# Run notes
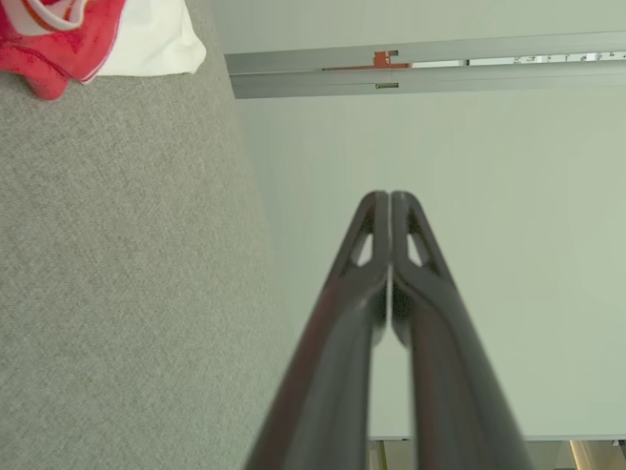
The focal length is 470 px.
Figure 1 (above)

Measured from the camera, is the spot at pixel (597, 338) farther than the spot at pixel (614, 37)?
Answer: yep
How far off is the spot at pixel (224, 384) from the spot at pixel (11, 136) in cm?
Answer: roughly 23.7 centimeters
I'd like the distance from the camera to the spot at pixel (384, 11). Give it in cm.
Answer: roughly 61.5 centimeters
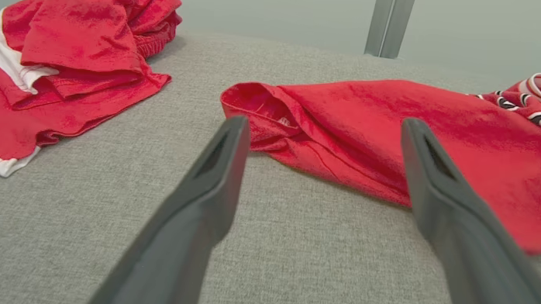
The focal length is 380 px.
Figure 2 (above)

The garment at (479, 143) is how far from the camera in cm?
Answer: roughly 24.5 centimeters
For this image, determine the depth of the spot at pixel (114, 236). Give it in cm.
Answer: roughly 23.0 centimeters
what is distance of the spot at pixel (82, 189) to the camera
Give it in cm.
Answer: roughly 25.4 centimeters
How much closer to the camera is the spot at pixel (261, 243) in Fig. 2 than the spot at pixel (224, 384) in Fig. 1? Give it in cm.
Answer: 13.3 centimeters
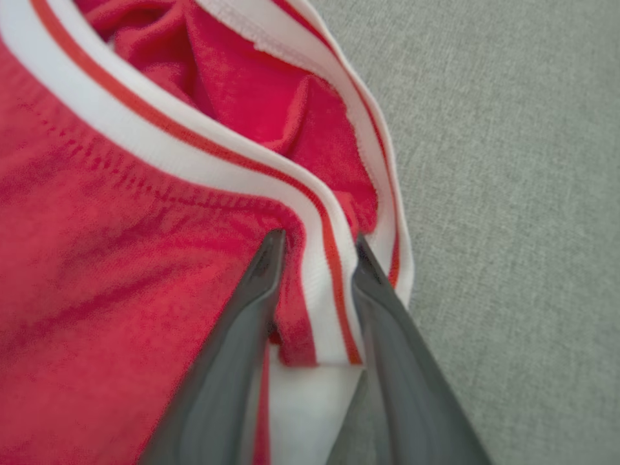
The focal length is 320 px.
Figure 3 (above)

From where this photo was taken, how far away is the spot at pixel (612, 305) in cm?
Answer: roughly 11.2 centimeters
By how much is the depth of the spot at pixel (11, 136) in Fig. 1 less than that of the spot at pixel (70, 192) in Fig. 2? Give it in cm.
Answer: 7.1 centimeters
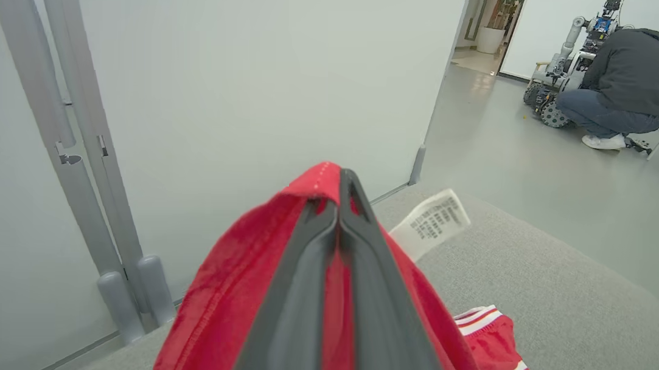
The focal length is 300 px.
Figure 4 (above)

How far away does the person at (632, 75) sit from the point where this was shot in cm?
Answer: roughly 168.1 centimeters
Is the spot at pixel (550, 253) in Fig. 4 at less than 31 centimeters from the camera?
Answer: nope
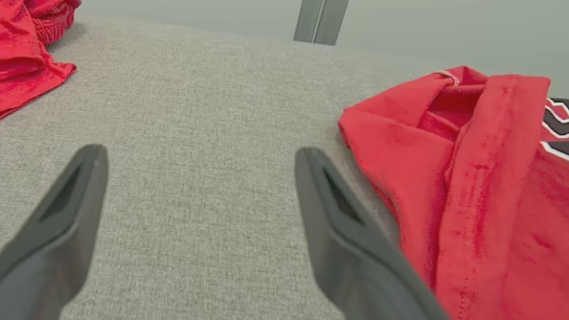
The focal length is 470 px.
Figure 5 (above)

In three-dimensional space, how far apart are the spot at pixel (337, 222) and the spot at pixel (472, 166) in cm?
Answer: roughly 21.4 centimeters
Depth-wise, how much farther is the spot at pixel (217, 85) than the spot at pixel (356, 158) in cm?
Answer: roughly 6.3 centimeters
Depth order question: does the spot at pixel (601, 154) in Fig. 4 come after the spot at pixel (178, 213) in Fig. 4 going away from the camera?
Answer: yep
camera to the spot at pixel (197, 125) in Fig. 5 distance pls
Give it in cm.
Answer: roughly 30.9 centimeters
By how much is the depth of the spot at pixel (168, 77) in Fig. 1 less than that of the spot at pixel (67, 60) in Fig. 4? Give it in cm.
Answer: 6.8 centimeters
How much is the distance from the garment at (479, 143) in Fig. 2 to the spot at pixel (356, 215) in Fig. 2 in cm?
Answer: roughly 9.8 centimeters
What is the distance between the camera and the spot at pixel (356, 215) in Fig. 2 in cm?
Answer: roughly 24.8 centimeters
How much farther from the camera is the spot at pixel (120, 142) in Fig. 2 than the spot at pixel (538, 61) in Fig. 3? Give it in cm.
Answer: 15.0 centimeters
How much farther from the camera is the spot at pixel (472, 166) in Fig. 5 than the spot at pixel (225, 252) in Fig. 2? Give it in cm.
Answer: 5.4 centimeters
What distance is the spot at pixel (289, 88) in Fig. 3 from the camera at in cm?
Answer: roughly 10.5 centimeters
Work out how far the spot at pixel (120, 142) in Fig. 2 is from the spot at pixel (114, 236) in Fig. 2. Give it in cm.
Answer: roughly 8.3 centimeters
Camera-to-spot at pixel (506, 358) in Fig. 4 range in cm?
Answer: roughly 33.0 centimeters
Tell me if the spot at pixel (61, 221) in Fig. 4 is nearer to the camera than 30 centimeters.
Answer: nope
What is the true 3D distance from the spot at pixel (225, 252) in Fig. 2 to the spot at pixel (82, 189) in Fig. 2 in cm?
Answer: roughly 10.3 centimeters
